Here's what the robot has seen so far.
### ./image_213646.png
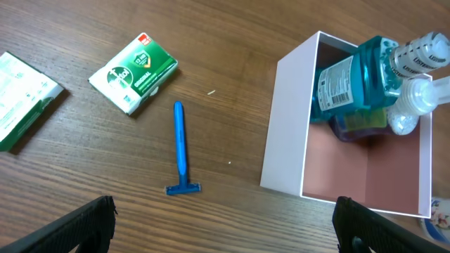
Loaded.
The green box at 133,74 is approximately 60 millimeters in width.
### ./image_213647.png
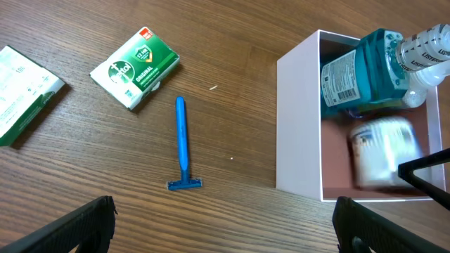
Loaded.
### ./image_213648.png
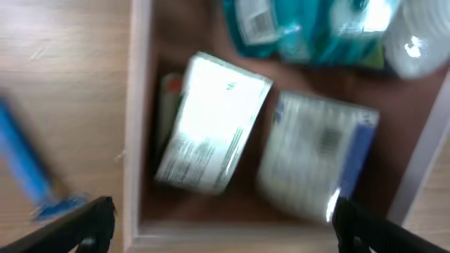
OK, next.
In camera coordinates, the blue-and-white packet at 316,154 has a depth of 166 millimeters.
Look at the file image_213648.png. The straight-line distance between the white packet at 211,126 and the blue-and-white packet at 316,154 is 80 millimeters.
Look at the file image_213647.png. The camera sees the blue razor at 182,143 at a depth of 275 millimeters.
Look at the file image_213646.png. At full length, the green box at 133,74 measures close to 86 millimeters.
